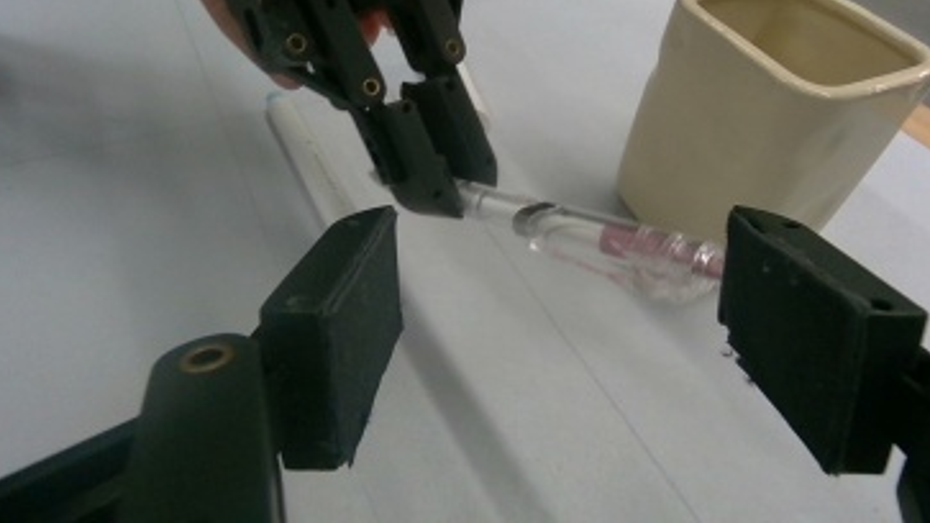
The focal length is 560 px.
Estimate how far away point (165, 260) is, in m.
0.229
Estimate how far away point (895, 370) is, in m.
0.069
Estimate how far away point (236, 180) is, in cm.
26.4
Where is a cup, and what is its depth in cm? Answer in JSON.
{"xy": [790, 80], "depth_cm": 17.9}
